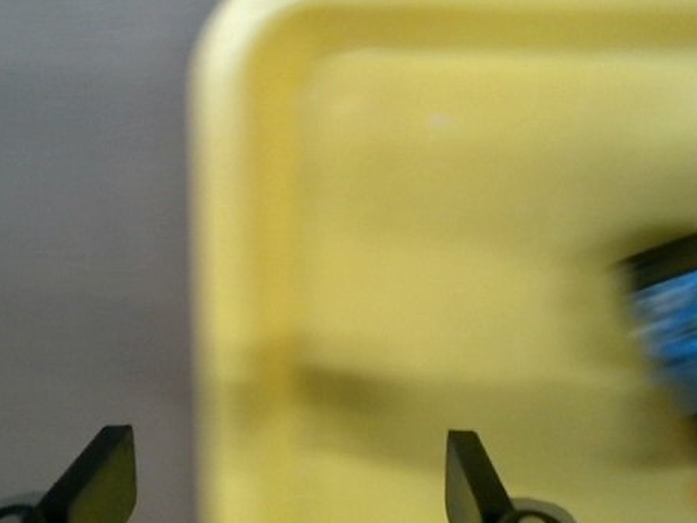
What's the depth to the surface at x=193, y=298 (cm)? No need to be exact. Number only.
Answer: 22
How far from the camera would you say the surface at x=444, y=87 is (cm)? No need to be exact. Number only.
Answer: 18
Camera-to-surface at x=2, y=143 range (cm)? No need to be exact. Number only.
Answer: 21
